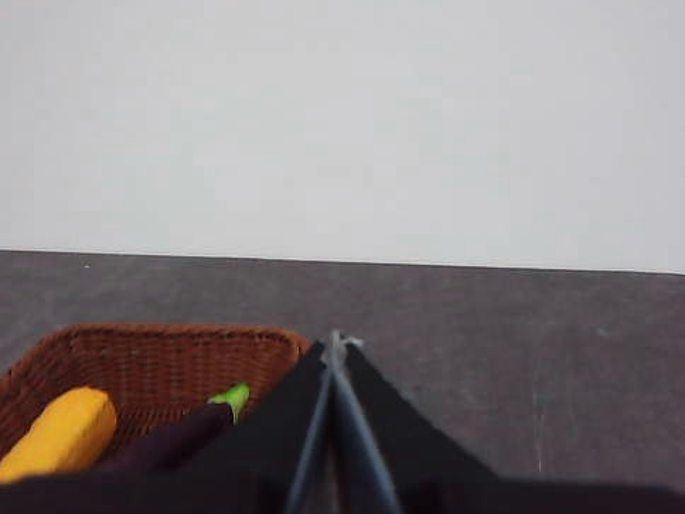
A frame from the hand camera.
What's the depth of the basket at (160, 354) in this frame? 47.5 cm.
Of the surface at (326, 298) and the surface at (655, 445), which sits deeper in the scene? The surface at (326, 298).
Distance, the surface at (511, 116) to the basket at (160, 354)? 46.2 cm.
